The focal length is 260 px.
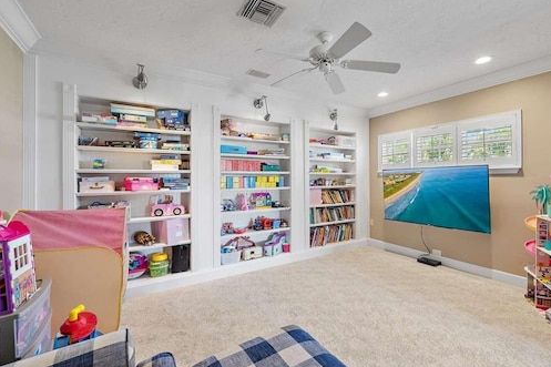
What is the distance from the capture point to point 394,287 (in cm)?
279

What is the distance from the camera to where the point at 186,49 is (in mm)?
2619

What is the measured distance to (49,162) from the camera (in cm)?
274

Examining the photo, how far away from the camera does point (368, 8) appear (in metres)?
1.84

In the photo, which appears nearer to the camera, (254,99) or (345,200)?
(254,99)

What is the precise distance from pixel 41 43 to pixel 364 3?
2839mm

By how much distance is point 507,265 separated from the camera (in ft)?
9.16

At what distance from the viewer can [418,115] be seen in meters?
3.75

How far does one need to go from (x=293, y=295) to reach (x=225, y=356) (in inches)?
67.3

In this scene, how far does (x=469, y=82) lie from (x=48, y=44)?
4.52 meters

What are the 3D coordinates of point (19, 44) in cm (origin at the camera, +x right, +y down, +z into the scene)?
(-215, -118, 245)

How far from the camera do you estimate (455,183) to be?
10.1 ft

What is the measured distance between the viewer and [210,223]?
3389 mm

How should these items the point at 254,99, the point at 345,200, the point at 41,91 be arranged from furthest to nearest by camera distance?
the point at 345,200
the point at 254,99
the point at 41,91

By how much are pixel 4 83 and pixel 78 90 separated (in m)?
0.61

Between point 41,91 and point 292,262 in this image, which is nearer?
point 41,91

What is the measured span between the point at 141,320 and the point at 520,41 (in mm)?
4180

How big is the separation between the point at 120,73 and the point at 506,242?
469cm

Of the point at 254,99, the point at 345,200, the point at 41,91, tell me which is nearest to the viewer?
the point at 41,91

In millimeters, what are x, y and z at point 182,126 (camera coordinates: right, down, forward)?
(-1078, -676, 3244)

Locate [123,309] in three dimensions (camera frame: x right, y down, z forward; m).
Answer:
(-1.40, 1.18, 2.66)

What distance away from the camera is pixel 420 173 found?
349 centimetres

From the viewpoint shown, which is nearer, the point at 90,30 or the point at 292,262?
the point at 90,30
